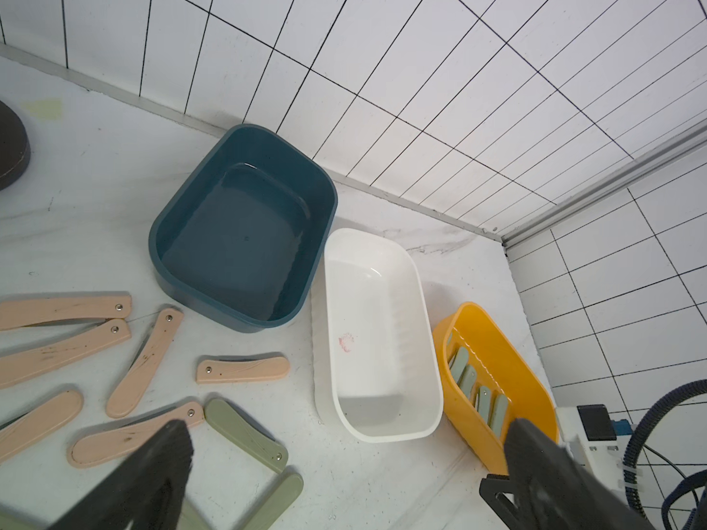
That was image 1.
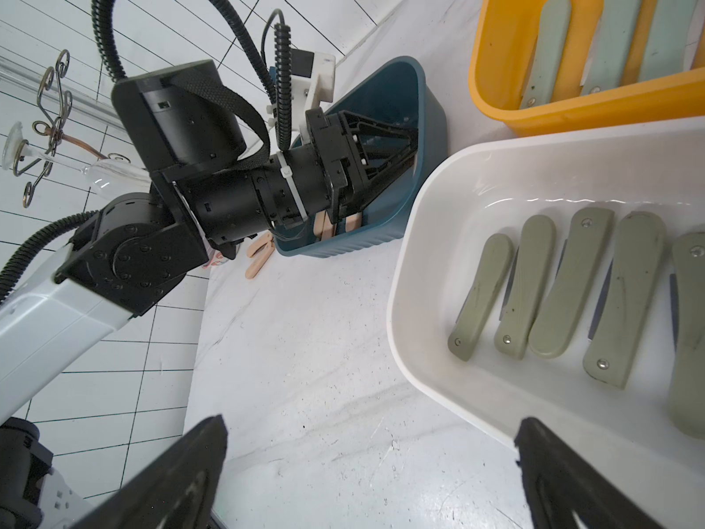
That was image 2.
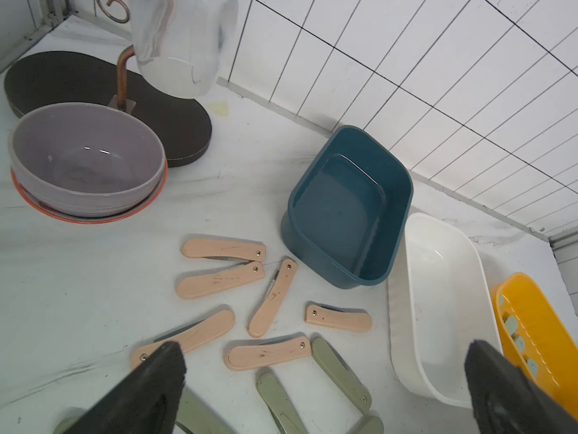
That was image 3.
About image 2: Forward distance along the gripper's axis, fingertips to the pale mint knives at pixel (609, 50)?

~18.7 centimeters

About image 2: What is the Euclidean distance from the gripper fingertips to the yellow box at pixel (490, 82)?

~24.6 centimeters

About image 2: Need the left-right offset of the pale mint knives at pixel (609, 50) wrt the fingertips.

16.7 centimeters right

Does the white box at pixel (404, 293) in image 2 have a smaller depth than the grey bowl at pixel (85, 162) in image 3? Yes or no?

Yes

